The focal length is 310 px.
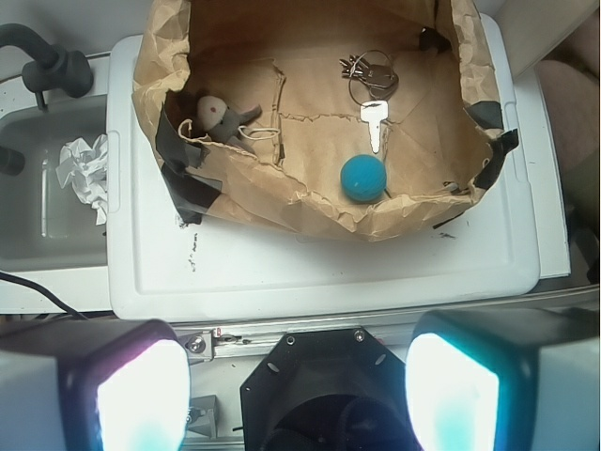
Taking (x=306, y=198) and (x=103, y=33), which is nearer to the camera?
(x=306, y=198)

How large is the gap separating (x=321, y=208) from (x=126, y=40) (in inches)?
11.79

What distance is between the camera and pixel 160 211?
30.0 cm

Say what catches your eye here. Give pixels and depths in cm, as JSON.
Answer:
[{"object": "silver keys", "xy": [371, 89], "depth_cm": 30.0}, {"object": "crumpled paper", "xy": [85, 174], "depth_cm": 32.3}, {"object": "white lid", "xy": [283, 273], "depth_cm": 29.0}]

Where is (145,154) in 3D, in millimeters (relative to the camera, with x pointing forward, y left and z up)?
(305, 140, 76)

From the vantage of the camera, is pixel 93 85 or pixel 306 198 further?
pixel 93 85

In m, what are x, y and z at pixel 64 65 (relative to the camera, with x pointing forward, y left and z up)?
(0.290, 0.224, 0.167)

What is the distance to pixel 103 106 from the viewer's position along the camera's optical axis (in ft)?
1.064

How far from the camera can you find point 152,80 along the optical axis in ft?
0.655

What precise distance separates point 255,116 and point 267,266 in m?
0.145

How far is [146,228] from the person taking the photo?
29.9cm

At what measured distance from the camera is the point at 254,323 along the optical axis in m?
0.288

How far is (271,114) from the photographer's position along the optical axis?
30.0 centimetres

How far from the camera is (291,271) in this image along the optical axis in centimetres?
29.0

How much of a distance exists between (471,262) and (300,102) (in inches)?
8.89

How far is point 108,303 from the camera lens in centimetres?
29.9

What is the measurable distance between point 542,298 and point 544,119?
0.183 meters

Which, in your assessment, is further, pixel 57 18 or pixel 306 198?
pixel 57 18
